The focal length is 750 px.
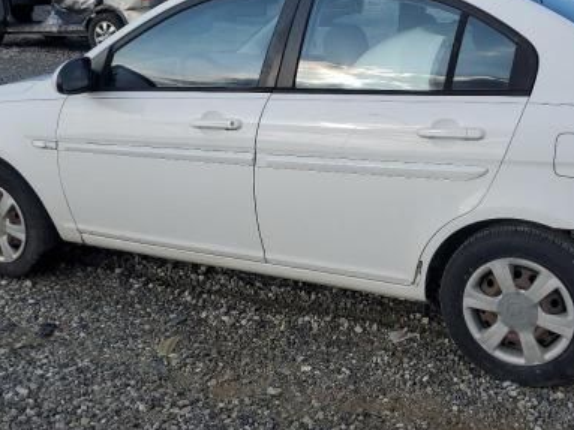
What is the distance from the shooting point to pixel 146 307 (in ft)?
13.1

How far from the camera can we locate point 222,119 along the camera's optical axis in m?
3.38

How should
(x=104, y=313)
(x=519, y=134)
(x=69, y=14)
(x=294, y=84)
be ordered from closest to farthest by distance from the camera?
(x=519, y=134) → (x=294, y=84) → (x=104, y=313) → (x=69, y=14)

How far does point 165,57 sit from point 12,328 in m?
1.52

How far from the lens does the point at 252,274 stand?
427cm

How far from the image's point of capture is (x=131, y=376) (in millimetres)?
3369

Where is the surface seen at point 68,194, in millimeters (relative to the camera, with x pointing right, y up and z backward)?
(-1113, 112, -3970)

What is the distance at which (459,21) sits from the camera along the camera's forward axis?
298 centimetres

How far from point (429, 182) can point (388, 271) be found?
1.55 feet

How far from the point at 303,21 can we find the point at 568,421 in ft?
6.56

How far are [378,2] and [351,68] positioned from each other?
0.32m

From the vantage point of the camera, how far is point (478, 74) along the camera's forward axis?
2923mm

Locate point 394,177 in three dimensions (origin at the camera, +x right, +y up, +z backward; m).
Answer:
(0.44, 0.15, -3.02)

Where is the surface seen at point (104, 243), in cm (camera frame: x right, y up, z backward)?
(-94, -14, -402)

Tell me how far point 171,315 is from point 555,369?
1899 mm

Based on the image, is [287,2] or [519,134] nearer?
[519,134]

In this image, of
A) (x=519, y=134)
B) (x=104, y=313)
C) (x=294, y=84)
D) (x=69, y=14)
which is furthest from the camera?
(x=69, y=14)

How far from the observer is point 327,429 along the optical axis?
2.94m

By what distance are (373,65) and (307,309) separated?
135 centimetres

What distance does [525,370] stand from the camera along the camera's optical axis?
9.92 feet

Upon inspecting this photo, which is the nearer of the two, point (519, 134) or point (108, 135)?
point (519, 134)

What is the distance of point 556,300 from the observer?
2.91 m
